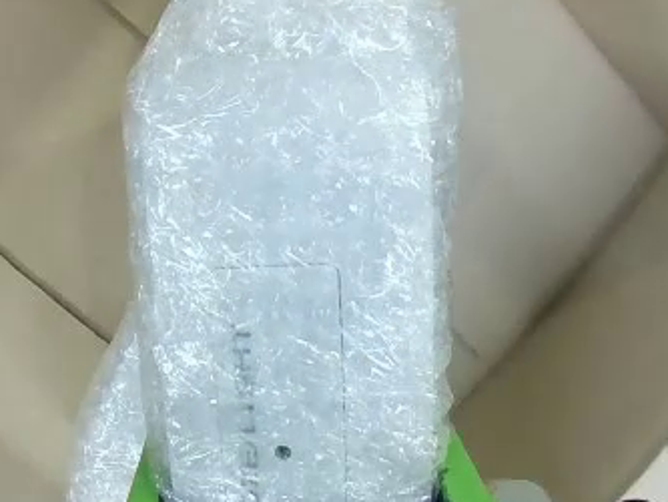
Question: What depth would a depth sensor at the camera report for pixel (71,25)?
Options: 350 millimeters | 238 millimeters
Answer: 238 millimeters

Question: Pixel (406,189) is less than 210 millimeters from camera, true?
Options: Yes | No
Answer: Yes

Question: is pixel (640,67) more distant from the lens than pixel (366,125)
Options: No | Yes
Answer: Yes

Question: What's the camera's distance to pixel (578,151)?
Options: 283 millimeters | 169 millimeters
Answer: 283 millimeters

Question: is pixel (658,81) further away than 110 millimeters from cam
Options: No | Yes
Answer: Yes

